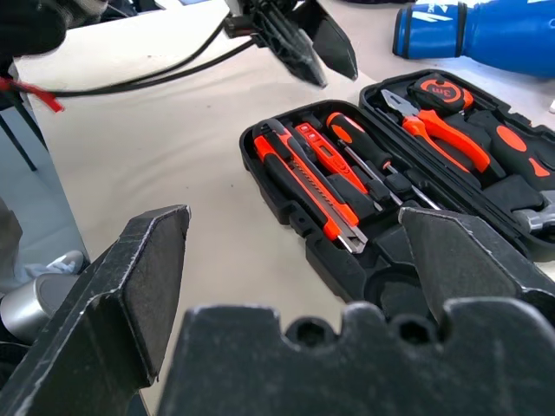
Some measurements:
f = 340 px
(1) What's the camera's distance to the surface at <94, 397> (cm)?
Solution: 5.8 cm
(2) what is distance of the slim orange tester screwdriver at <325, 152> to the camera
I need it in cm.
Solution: 32.2 cm
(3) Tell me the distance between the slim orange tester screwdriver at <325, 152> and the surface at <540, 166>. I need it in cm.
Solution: 19.1 cm
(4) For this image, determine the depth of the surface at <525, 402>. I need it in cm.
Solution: 4.1 cm
